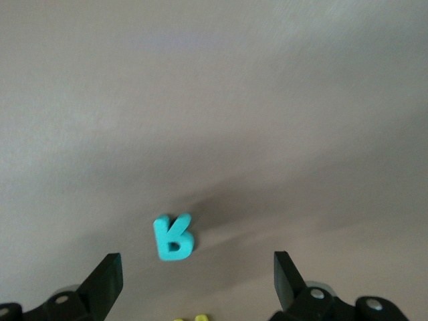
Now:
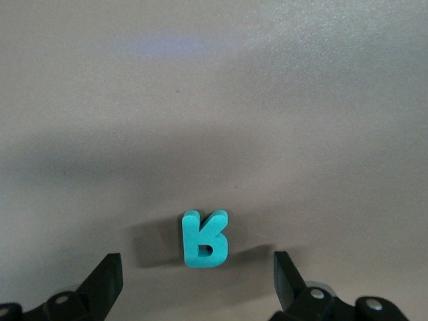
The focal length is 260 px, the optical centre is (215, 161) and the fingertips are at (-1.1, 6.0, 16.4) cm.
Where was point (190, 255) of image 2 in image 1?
[162, 251]
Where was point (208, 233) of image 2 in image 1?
[174, 233]
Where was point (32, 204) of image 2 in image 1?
[38, 219]
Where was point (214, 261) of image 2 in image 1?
[182, 254]
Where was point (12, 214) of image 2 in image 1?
[24, 227]
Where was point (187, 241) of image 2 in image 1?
[159, 240]
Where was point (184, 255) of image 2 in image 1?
[158, 252]
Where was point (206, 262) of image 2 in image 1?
[176, 256]
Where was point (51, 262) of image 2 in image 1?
[55, 263]
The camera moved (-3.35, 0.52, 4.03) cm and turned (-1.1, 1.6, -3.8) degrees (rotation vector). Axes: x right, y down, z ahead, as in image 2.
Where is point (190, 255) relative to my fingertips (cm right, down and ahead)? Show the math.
In image 1: (162, 251)
Lens distortion: small
Without the rotation = (162, 251) rotated by (1.1, -1.6, 3.8) degrees = (149, 242)
Parallax in x = 149 - 190 = -41 px
Pixels from centre = 149 - 215 = -66 px
Depth = (focal length * move right - pixels from centre * move ahead) / parallax = (260 * (-3.35) - (-66) * 4.03) / (-41) = (-871 - (-265.98)) / (-41) = -605.02 / (-41) = 14.8 cm
Right of the camera = (x - centre x) * depth / focal length = (190 - 215) * 14.8 / 260 = -1.4 cm
Down from the camera = (y - centre y) * depth / focal length = (255 - 161) * 14.8 / 260 = 5.4 cm
From the fingertips = (right, down, depth) - fingertips = (-1.4, 5.4, 14.8) - (-1.1, 6.0, 16.4) = (-0.3, -0.6, -1.6) cm
Would closing now pinch that exact spot? yes
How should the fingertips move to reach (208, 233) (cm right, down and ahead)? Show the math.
In image 1: (174, 233)
Lens distortion: small
Without the rotation = (174, 233) rotated by (1.1, -1.6, 3.8) degrees = (162, 225)
Parallax in x = 162 - 208 = -46 px
Pixels from centre = 162 - 215 = -53 px
Depth = (focal length * move right - pixels from centre * move ahead) / parallax = (260 * (-3.35) - (-53) * 4.03) / (-46) = (-871 - (-213.59)) / (-46) = -657.41 / (-46) = 14.3 cm
Right of the camera = (x - centre x) * depth / focal length = (208 - 215) * 14.3 / 260 = -0.4 cm
Down from the camera = (y - centre y) * depth / focal length = (233 - 161) * 14.3 / 260 = 4.0 cm
From the fingertips = (right, down, depth) - fingertips = (-0.4, 4.0, 14.3) - (-1.1, 6.0, 16.4) = (0.7, -2.0, -2.1) cm
Would closing now pinch that exact spot? no
